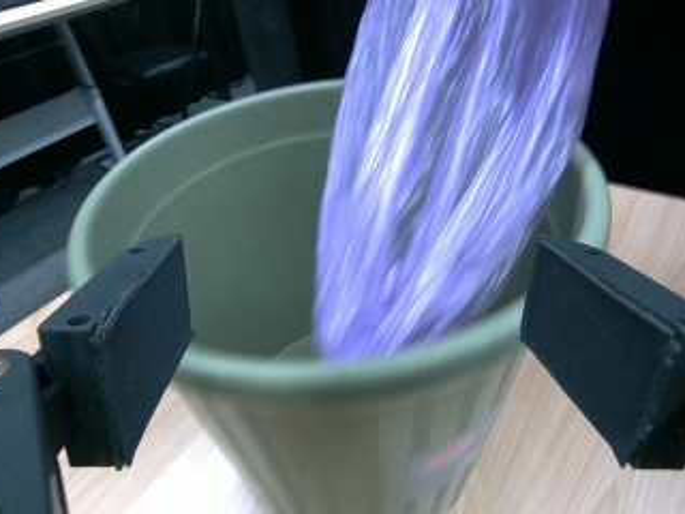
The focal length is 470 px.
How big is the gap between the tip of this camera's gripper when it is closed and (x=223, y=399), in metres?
0.051

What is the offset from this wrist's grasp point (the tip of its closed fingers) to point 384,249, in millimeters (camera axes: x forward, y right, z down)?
(63, 12, -10)

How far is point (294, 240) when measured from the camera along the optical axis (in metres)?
0.320

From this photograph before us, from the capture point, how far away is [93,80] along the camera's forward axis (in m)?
1.926

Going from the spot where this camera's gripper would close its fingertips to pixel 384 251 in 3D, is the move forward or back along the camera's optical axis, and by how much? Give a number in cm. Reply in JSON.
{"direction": "forward", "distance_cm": 6.3}

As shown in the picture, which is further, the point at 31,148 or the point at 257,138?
the point at 31,148

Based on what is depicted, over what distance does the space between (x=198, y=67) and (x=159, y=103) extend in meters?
0.410

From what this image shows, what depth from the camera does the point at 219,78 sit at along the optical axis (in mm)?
2118

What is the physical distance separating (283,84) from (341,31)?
0.908ft

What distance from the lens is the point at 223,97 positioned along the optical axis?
7.238ft

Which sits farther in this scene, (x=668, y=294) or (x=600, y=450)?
(x=600, y=450)

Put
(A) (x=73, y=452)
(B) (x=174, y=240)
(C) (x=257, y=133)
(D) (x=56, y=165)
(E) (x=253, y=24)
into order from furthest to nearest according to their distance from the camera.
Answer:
(D) (x=56, y=165), (E) (x=253, y=24), (C) (x=257, y=133), (B) (x=174, y=240), (A) (x=73, y=452)

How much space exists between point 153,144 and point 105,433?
202 mm

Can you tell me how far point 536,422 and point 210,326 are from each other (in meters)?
0.224

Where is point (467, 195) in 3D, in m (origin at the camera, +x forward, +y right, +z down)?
(0.174, 0.046, -0.023)

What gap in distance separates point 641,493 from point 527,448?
63 millimetres

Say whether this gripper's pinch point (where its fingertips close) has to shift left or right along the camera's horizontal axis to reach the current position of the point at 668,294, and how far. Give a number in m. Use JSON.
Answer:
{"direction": "right", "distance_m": 0.050}

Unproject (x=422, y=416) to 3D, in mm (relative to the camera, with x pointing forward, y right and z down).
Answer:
(142, 24, 48)

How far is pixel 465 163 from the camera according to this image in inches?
6.93

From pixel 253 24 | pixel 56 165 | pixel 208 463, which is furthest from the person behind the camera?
pixel 56 165

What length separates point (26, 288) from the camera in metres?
1.484

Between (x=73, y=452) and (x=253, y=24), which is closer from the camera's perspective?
(x=73, y=452)

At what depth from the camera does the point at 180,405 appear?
345 millimetres

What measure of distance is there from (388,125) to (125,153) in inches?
89.68

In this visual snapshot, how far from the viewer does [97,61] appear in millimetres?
1949

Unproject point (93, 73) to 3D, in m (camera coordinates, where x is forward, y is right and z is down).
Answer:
(1.929, -1.070, -0.785)

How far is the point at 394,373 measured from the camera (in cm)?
12.2
